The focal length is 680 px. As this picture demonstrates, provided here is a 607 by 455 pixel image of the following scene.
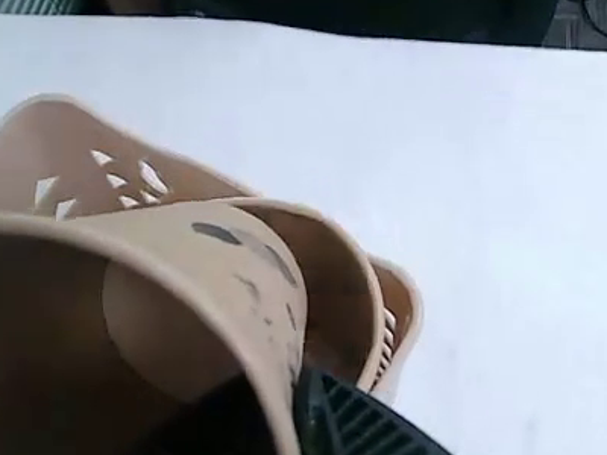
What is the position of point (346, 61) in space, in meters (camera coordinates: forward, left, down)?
(0.428, -0.027, -0.102)

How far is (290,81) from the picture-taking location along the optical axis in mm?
427

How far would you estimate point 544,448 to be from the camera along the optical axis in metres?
0.312

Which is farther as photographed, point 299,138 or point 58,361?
point 299,138

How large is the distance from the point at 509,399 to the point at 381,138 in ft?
0.539

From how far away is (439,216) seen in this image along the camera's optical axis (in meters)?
0.373

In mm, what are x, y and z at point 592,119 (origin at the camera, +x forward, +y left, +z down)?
(389, -165, -62)

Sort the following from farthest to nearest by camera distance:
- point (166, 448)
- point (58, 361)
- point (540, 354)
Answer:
1. point (540, 354)
2. point (58, 361)
3. point (166, 448)

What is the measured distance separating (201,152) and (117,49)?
10.1cm

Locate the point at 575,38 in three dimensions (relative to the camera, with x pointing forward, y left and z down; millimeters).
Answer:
(1342, -531, -367)

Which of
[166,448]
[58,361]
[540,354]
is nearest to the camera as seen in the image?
[166,448]

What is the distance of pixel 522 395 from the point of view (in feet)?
1.065

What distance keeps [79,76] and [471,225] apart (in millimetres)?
263

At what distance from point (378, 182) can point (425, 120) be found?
0.049m

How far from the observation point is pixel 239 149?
16.10 inches

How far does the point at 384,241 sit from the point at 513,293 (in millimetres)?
73

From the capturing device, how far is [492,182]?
379mm

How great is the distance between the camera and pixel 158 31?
458 millimetres

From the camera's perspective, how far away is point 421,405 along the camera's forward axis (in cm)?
32.8

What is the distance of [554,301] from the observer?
344mm

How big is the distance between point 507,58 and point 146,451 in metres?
0.370
